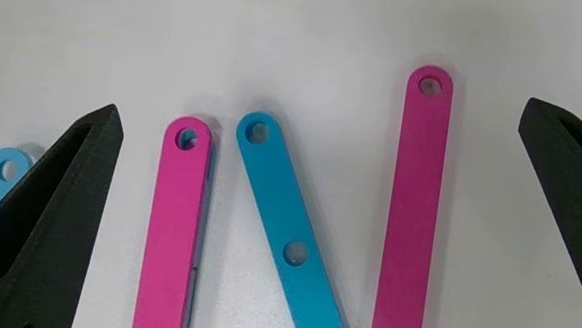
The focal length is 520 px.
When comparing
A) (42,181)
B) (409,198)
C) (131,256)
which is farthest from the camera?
(131,256)

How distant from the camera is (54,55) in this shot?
23.6cm

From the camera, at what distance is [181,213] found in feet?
0.678

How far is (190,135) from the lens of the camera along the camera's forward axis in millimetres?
218

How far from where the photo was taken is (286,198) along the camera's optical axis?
0.207 metres

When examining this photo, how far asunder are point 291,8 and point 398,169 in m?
0.083

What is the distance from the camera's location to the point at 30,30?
24.0cm

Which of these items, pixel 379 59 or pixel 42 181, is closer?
pixel 42 181

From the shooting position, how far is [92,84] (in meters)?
0.232

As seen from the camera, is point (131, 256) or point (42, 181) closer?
point (42, 181)

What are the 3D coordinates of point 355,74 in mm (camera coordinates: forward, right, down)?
(216, 26, -37)

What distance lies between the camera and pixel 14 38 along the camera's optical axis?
240 millimetres

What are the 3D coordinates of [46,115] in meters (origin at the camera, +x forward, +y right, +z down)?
(0.233, -0.111, -0.022)

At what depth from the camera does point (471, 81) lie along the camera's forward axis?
209 mm

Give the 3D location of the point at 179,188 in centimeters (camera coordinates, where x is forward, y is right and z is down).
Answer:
(20.8, -4.4, 1.0)

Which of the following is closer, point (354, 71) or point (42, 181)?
point (42, 181)

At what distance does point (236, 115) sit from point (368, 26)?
0.219 feet

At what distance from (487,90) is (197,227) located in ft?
0.418

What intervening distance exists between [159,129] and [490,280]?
147 millimetres

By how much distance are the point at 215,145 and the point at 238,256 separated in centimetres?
4.7

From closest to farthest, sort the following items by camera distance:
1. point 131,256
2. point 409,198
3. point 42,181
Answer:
point 42,181
point 409,198
point 131,256

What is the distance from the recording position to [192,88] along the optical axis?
0.225 metres
